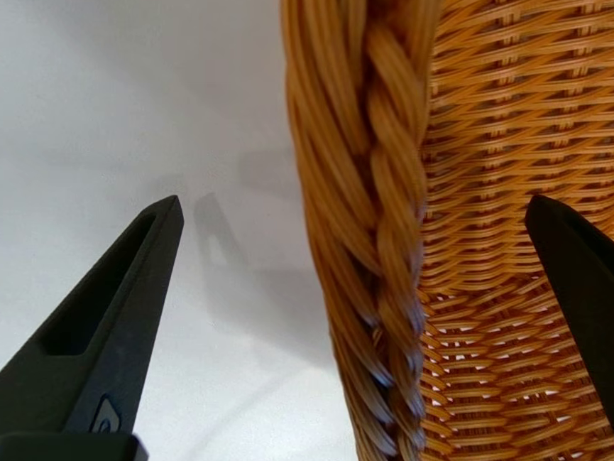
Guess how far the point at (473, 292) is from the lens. I'd estimate 19 cm.
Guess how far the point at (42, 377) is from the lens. I'd estimate 7 cm.
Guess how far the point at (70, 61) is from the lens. I'd estimate 12 cm.
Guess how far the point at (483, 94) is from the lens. I'd estimate 14 cm.
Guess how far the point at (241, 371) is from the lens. I'd estimate 21 cm.
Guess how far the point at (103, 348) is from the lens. I'd estimate 8 cm.
